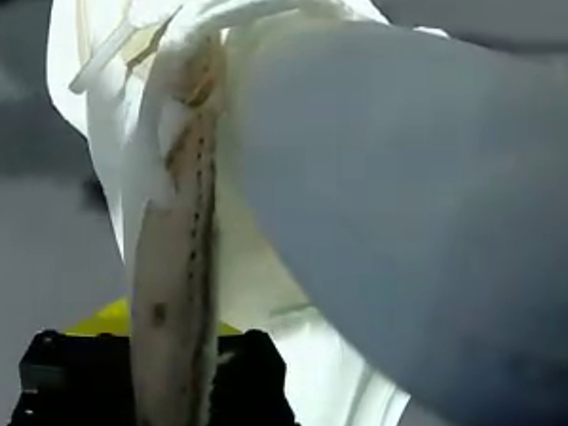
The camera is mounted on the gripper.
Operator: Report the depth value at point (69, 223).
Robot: 7.9 inches
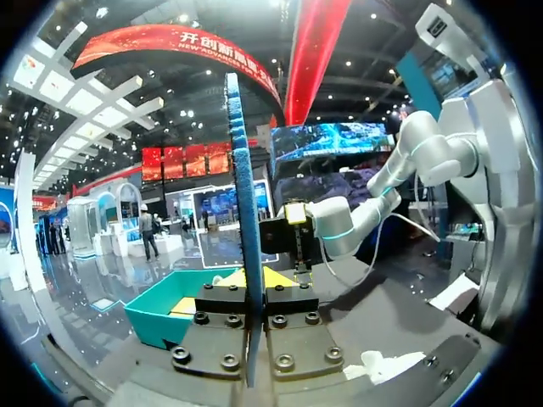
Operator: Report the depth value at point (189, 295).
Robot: 27.1 inches
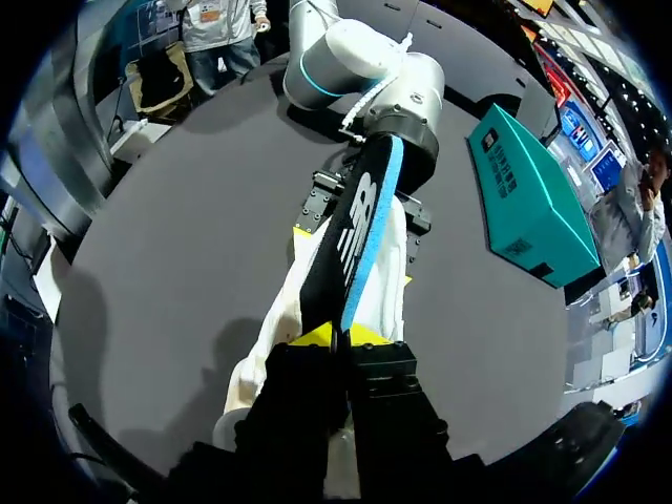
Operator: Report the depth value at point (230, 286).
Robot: 8.1 inches
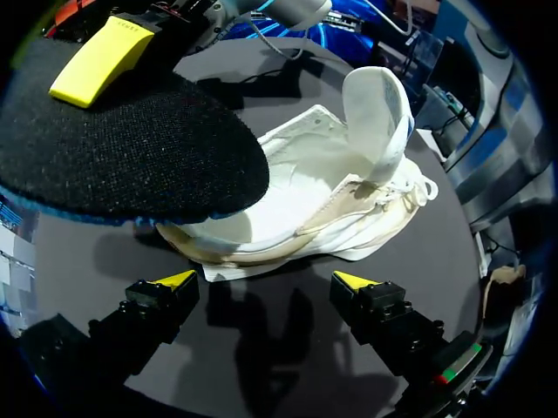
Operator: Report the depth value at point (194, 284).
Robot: 3.7 inches
